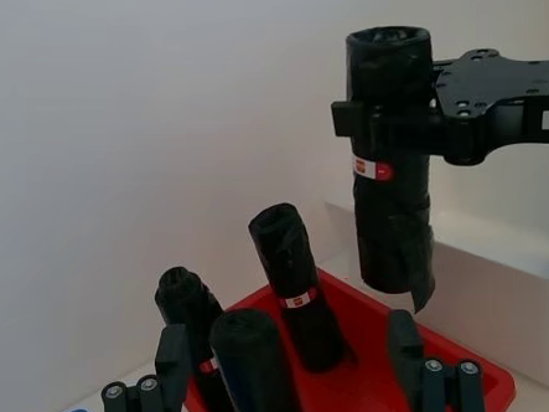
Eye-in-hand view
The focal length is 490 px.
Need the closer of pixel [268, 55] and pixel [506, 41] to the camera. Pixel [268, 55].
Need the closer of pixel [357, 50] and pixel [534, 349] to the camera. Pixel [357, 50].
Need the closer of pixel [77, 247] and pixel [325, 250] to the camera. Pixel [77, 247].
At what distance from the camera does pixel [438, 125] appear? 22.4 cm.
